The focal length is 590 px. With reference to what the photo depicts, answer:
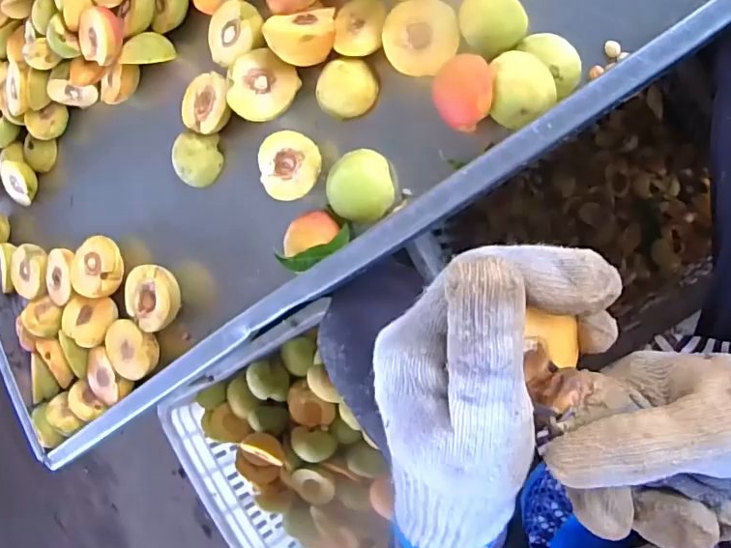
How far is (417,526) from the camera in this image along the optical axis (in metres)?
0.226

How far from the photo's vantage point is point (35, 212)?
707 millimetres

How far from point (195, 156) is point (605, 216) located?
1.586 ft

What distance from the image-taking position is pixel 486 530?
0.221 metres

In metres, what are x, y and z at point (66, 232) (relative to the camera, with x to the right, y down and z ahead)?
(-0.379, -0.039, 0.680)

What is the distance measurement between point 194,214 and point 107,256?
0.371ft

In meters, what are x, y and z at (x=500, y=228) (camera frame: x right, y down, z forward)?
(0.169, -0.056, 0.729)

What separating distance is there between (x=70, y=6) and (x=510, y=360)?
0.582 meters

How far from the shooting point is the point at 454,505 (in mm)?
210

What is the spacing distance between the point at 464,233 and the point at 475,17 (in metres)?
0.356

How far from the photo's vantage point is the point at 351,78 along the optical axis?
47.3cm

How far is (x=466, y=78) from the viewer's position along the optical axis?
40.6 cm

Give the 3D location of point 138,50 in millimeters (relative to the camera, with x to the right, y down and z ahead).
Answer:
(-239, -219, 546)

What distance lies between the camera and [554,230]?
0.710m

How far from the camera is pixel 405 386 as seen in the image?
0.202 m

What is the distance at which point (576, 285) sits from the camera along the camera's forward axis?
0.647 feet

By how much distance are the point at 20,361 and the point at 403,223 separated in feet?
1.939
